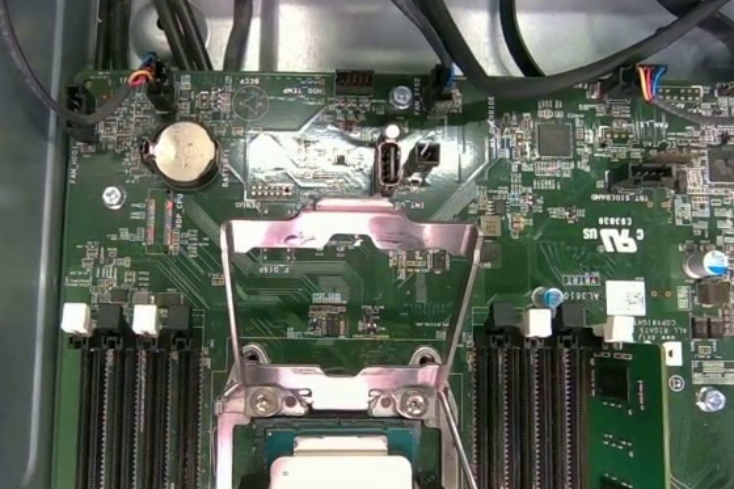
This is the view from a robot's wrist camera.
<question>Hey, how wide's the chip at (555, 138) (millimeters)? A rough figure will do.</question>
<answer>12 mm</answer>
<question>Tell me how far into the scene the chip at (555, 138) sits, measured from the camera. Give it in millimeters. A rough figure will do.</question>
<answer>173 mm</answer>
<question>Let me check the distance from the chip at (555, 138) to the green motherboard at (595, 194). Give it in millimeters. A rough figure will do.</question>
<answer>23 mm</answer>
